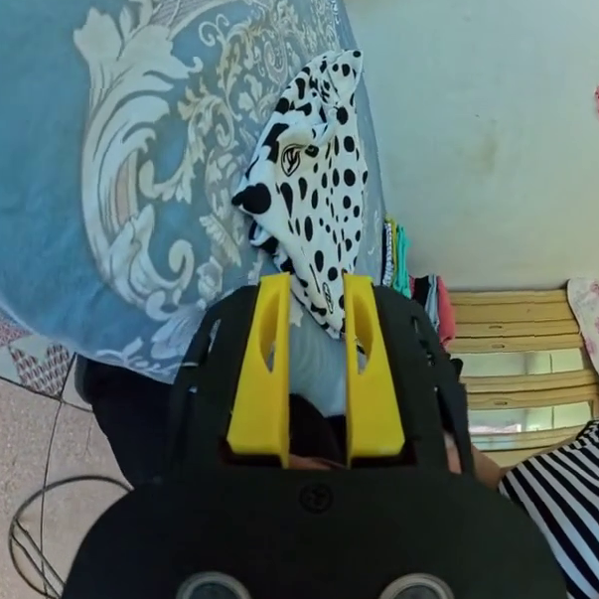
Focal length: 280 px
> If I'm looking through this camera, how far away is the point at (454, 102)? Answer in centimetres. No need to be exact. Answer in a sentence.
The camera is separated from the point at (454, 102) by 76 centimetres.
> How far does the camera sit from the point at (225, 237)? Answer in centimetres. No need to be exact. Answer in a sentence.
The point at (225, 237) has a depth from the camera of 17 centimetres.
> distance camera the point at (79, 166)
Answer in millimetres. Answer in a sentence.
The point at (79, 166) has a depth from the camera of 80 millimetres.
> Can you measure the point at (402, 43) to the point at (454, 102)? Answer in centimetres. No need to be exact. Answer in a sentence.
The distance from the point at (402, 43) to the point at (454, 102) is 29 centimetres.
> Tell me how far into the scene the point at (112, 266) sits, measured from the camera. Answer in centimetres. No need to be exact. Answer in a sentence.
The point at (112, 266) is at a depth of 10 centimetres.
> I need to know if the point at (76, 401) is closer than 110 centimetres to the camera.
yes
